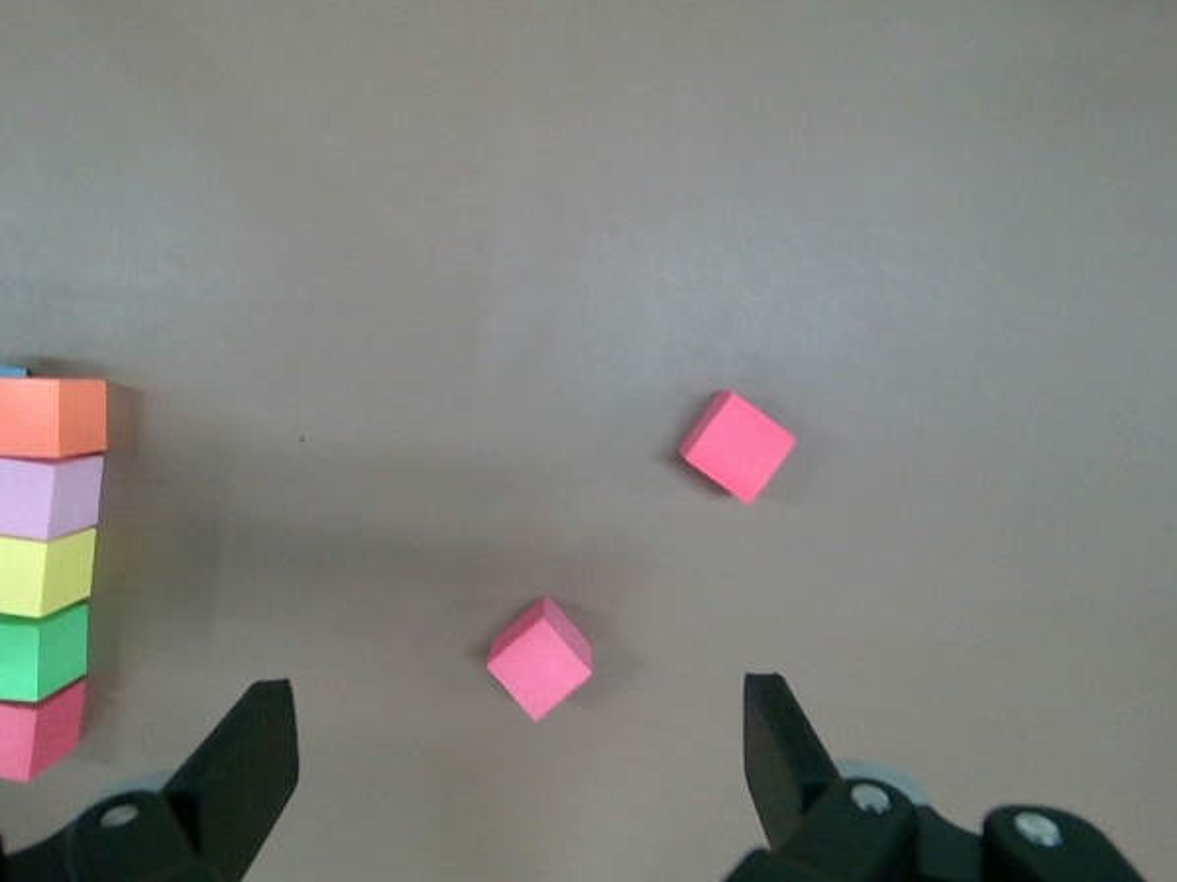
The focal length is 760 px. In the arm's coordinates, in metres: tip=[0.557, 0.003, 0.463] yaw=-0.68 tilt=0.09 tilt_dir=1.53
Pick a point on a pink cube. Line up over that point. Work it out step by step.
Pink cube: pixel (733, 444)
Going straight down, the gripper lands at: (584, 461)
Offset right in the picture ≈ 0.113 m
Offset up in the picture ≈ 0.017 m
Picture right, in the arm's axes = (cos(yaw), sin(yaw)) = (cos(-0.68), sin(-0.68)) = (0.778, -0.629)
Picture up, in the arm's axes = (-sin(yaw), cos(yaw)) = (0.629, 0.778)
Move = offset right × picture right + offset up × picture up = 0.113 × (0.778, -0.629) + 0.017 × (0.629, 0.778) = (0.099, -0.058) m
New position = tip + move = (0.557, 0.003) + (0.099, -0.058) = (0.656, -0.055) m
Distance to move = √(0.099² + (-0.058)²) = 0.115 m
Lined up before moving (within 0.02 m)? 0.115 ≥ 0.02, so no
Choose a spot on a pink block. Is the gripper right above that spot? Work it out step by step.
Pink block: pixel (541, 655)
Going straight down, the gripper lands at: (584, 461)
Offset right in the picture ≈ -0.033 m
Offset up in the picture ≈ -0.142 m
Picture right, in the arm's axes = (cos(yaw), sin(yaw)) = (cos(-0.68), sin(-0.68)) = (0.778, -0.629)
Picture up, in the arm's axes = (-sin(yaw), cos(yaw)) = (0.629, 0.778)
Move = offset right × picture right + offset up × picture up = -0.033 × (0.778, -0.629) + (-0.142) × (0.629, 0.778) = (-0.115, -0.090) m
New position = tip + move = (0.557, 0.003) + (-0.115, -0.090) = (0.442, -0.087) m
Distance to move = √((-0.115)² + (-0.090)²) = 0.146 m
Lined up (within 0.02 m)? 0.146 ≥ 0.02, so no
